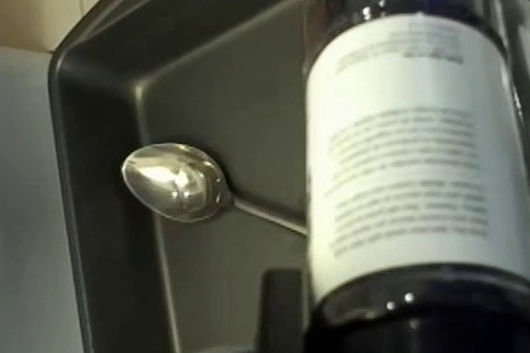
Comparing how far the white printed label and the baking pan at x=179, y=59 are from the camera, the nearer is the white printed label.
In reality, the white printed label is 3.9 cm wide.
